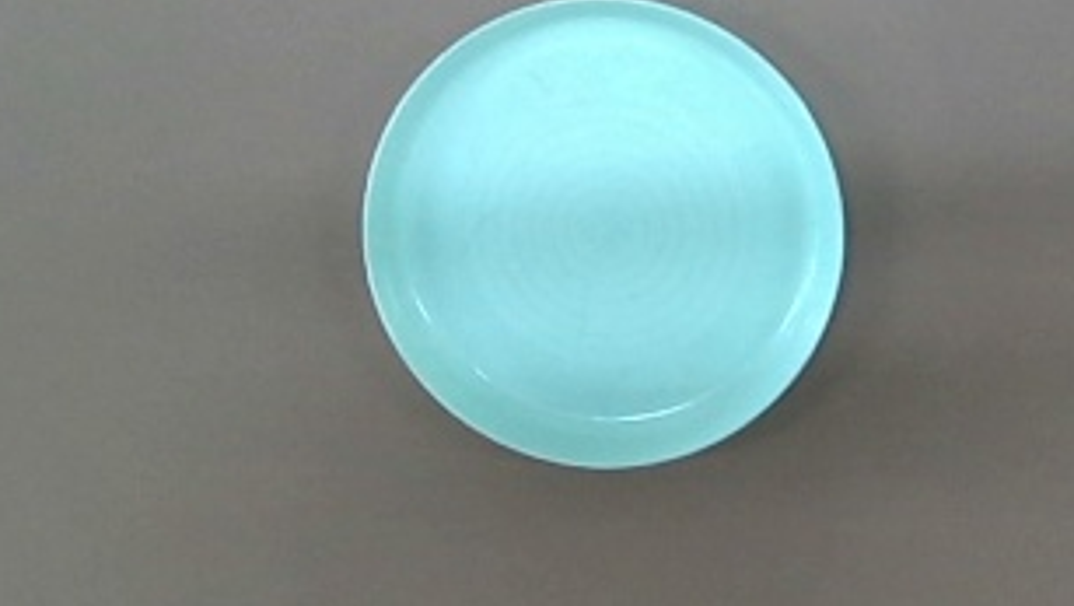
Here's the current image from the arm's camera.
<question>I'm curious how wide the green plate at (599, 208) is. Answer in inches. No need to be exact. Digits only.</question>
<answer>7</answer>
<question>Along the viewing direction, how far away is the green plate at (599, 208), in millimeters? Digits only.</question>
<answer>533</answer>
